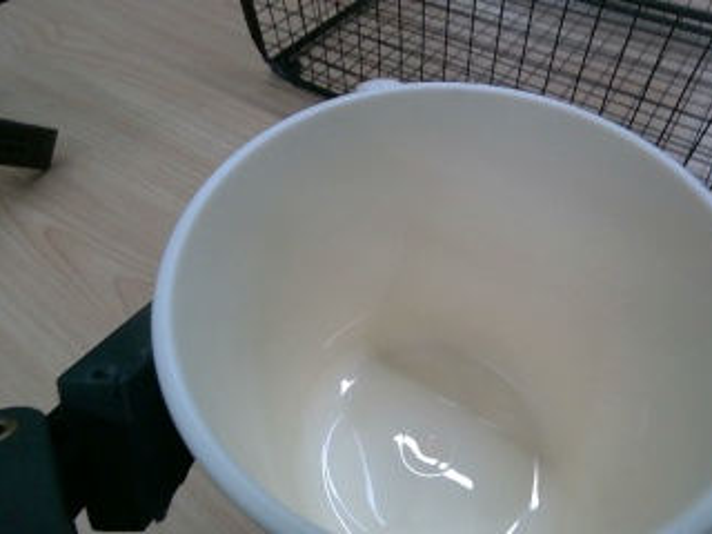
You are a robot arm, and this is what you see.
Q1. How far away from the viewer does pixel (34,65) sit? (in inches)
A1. 14.4 in

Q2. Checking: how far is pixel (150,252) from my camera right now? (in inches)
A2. 9.9 in

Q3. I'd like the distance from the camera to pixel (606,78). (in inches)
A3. 11.7 in

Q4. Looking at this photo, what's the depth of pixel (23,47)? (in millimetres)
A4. 384 mm

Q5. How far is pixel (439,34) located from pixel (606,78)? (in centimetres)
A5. 12.3 cm

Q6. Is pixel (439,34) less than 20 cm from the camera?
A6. no

